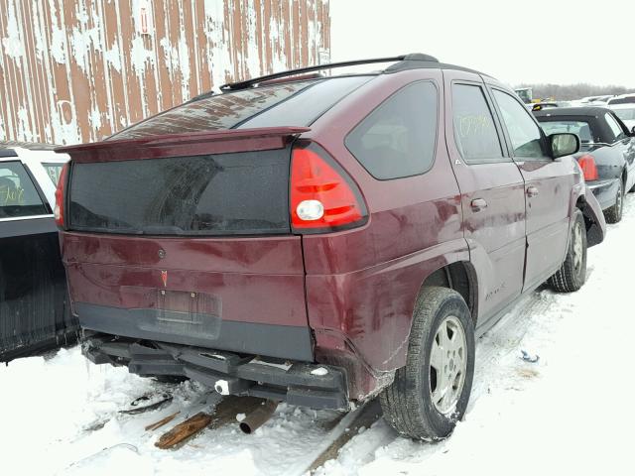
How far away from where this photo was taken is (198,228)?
7.16 feet

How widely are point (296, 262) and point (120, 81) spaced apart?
285 inches

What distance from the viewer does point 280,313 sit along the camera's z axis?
2.06 m

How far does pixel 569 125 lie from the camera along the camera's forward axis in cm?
779

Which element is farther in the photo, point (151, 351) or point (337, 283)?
point (151, 351)

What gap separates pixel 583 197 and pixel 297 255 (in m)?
3.69

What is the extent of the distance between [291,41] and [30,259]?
897cm

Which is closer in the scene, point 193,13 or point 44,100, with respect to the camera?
point 44,100

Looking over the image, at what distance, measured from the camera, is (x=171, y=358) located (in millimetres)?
2457

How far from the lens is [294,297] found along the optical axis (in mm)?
2027

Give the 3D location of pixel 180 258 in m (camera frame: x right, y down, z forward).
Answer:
(-0.58, 0.09, 2.23)

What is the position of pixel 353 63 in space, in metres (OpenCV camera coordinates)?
(0.21, -1.02, 3.09)

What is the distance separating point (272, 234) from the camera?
2.03m

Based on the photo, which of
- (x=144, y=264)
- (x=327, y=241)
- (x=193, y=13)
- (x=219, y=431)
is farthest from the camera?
(x=193, y=13)

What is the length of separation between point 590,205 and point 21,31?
723 cm

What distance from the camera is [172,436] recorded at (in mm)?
2715

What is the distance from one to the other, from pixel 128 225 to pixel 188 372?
0.71 m

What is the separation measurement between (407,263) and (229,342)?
2.69 ft

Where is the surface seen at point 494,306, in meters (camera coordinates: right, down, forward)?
(1.07, 0.42, 3.17)

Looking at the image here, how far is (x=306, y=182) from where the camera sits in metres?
1.96

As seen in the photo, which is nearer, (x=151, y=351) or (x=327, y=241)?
(x=327, y=241)

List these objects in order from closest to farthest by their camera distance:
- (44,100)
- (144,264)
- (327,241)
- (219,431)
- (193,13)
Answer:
(327,241) < (144,264) < (219,431) < (44,100) < (193,13)

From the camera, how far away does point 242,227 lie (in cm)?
209
